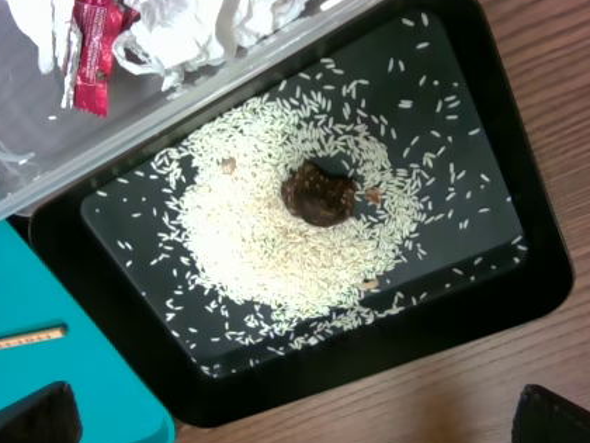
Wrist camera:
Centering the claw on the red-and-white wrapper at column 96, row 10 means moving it 95 millimetres left and 82 millimetres up.
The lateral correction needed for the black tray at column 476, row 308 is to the right.
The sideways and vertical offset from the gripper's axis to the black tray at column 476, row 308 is 114 millimetres right and 86 millimetres down.
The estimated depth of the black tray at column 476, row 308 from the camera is 286 millimetres.
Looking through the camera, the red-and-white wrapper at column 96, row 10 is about 214 millimetres away.
